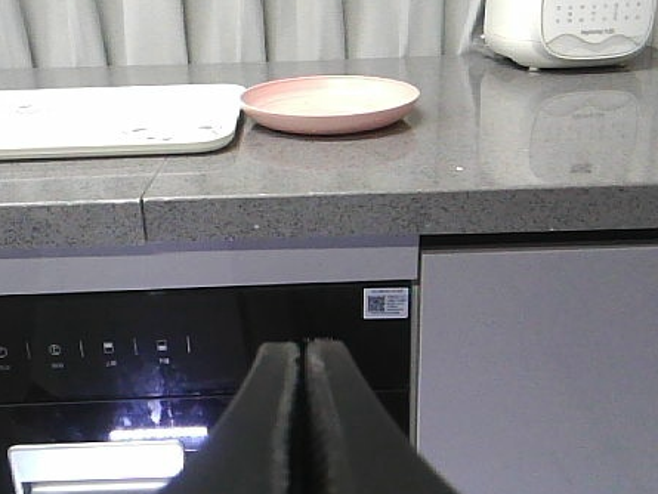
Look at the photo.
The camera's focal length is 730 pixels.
Which lies at the greater depth: the pink plate near [330, 102] or the spot at pixel [249, 28]?
That would be the spot at pixel [249, 28].
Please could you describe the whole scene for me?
A speckled grey countertop holds a white tray, a pink plate and a white appliance, with a pale curtain behind them. Below the counter are a glossy black built-in appliance with control symbols and a plain grey panel. The dark fingers of a gripper reach in from the bottom of the view.
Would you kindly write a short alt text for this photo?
A robot gripper faces a kitchen counter with a few items on top and a black built-in appliance below.
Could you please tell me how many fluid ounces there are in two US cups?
16 US fluid ounces
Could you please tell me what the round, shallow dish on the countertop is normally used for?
It is normally used for holding or serving food.
